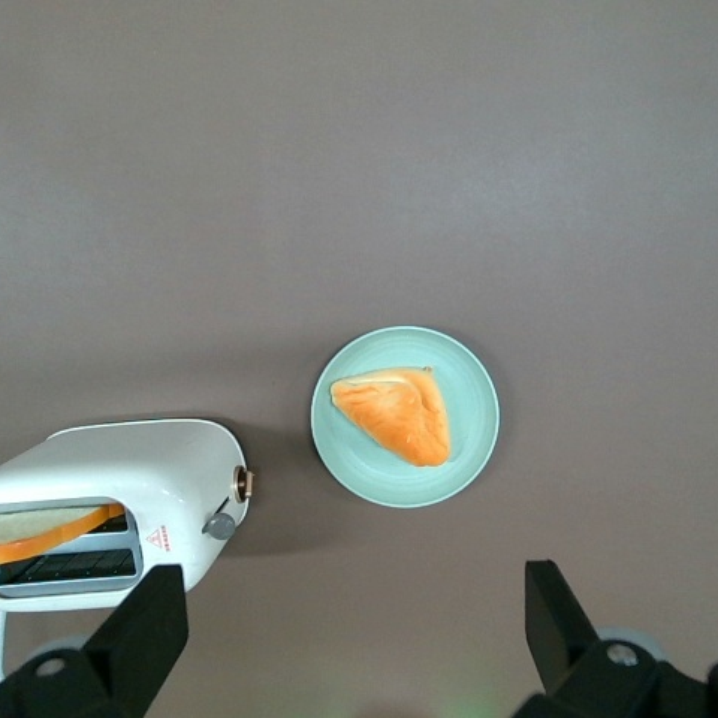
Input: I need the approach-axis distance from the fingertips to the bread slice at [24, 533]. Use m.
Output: 0.265 m
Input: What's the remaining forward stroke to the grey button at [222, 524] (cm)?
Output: 33.5 cm
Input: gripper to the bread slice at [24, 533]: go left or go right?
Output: left
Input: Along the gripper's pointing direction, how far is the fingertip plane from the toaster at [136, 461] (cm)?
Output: 34.0 cm
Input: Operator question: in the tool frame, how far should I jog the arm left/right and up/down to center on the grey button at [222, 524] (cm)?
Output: left by 14.6 cm and down by 13.5 cm
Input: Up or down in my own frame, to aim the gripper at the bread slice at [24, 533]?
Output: down
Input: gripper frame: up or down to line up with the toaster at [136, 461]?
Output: down
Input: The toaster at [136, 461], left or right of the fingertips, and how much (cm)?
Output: left by 22.0 cm
